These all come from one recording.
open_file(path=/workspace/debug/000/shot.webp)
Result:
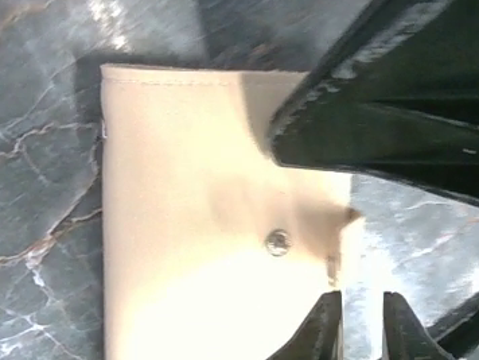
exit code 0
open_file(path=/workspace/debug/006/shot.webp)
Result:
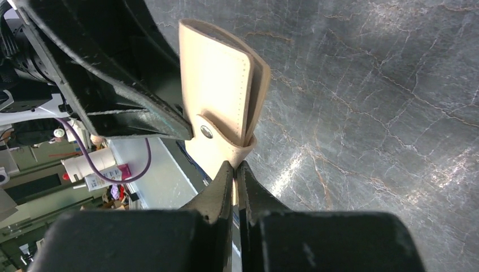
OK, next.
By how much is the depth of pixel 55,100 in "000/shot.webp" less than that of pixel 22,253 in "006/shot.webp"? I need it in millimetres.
3888 mm
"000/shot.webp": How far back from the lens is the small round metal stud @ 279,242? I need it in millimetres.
around 188 mm
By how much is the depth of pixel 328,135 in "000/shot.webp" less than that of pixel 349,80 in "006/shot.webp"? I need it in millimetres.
40 mm
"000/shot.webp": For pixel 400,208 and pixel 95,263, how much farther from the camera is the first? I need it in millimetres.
around 47 mm
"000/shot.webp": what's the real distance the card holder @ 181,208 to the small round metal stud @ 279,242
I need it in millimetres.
around 35 mm
